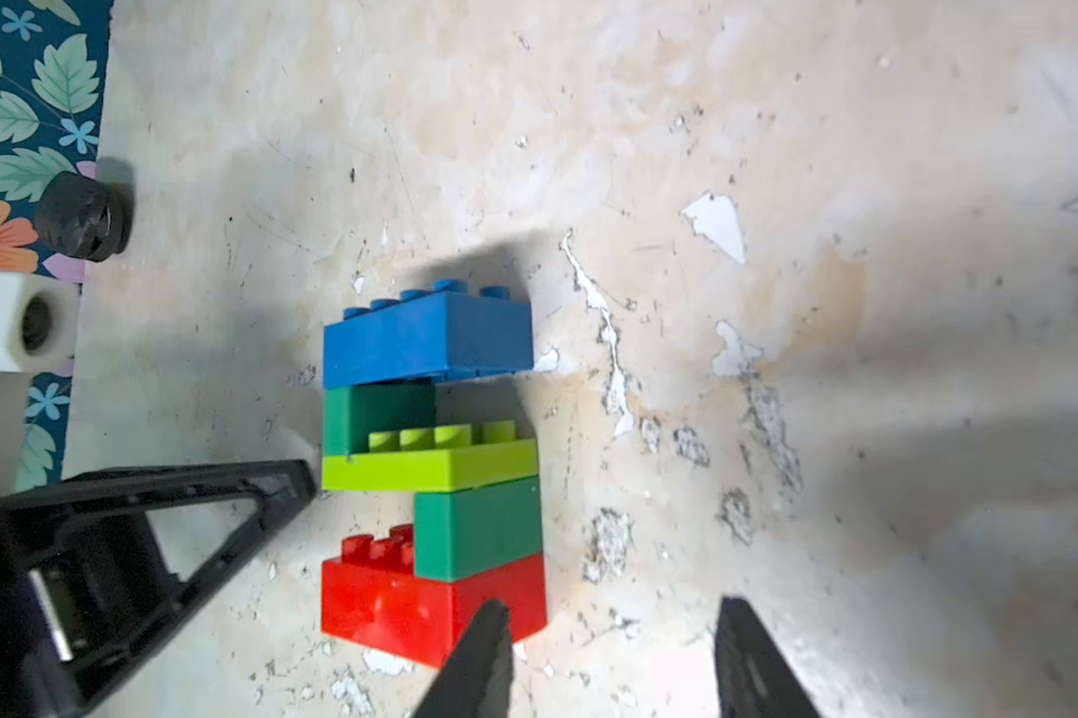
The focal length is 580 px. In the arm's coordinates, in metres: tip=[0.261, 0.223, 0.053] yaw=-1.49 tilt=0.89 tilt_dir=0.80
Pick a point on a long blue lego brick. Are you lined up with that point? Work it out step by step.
Long blue lego brick: at (444, 336)
Spot straight below the gripper: (724, 572)
Offset right in the image ~ -0.058 m
Offset up in the image ~ 0.049 m
Image right, in the arm's axes = (cos(yaw), sin(yaw)) = (cos(-1.49), sin(-1.49)) = (0.081, -0.997)
Image up, in the arm's axes = (-sin(yaw), cos(yaw)) = (0.997, 0.081)
Move = offset right * image right + offset up * image up = -0.058 * (0.081, -0.997) + 0.049 * (0.997, 0.081) = (0.044, 0.062) m
Target = tip + move = (0.261, 0.223) + (0.044, 0.062) = (0.305, 0.285) m
Distance to move = sqrt(0.044**2 + 0.062**2) = 0.076 m
Lined up (within 0.02 m)? 0.076 >= 0.02, so no
